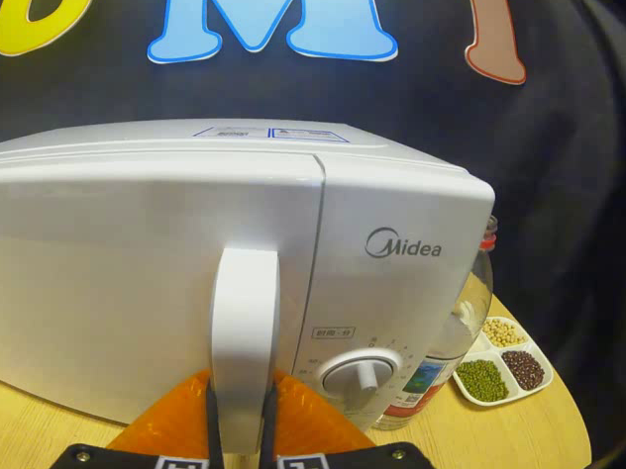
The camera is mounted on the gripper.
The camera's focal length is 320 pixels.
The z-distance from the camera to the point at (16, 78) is 0.325 m.
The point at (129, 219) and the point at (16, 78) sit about 0.599 m from each other.
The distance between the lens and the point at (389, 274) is 0.115 m.
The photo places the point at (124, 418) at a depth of 0.162 m.
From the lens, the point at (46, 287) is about 0.104 m away.
